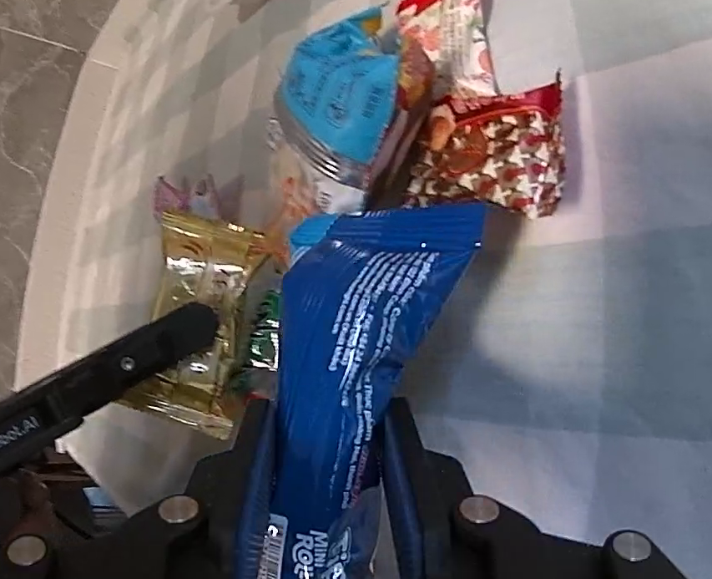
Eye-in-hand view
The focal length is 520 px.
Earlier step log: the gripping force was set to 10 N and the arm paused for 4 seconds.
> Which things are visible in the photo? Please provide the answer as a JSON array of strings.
["dark blue packet", "light blue packet", "gold packet", "red and brown patterned packet", "red and white packet", "green wrapper", "pink wrapper", "checked tablecloth", "table", "tiled floor", "black gripper"]
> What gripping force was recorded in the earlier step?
10 N
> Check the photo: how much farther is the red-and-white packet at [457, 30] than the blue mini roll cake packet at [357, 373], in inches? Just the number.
2.3
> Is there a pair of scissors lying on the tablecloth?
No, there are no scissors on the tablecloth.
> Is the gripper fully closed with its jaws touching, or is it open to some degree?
Partly open, around an item
